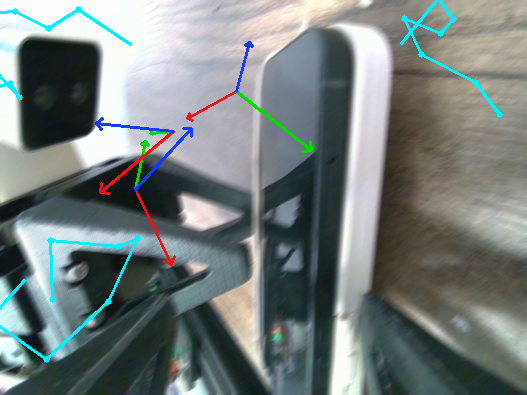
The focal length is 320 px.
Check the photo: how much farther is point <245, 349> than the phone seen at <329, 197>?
13 cm
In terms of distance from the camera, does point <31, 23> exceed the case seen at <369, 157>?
Yep
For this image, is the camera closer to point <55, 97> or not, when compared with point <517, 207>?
Nope
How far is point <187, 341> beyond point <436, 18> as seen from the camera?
21 cm
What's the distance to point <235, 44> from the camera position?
18 cm
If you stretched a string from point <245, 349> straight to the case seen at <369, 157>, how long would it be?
18 cm
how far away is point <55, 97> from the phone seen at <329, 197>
11 cm
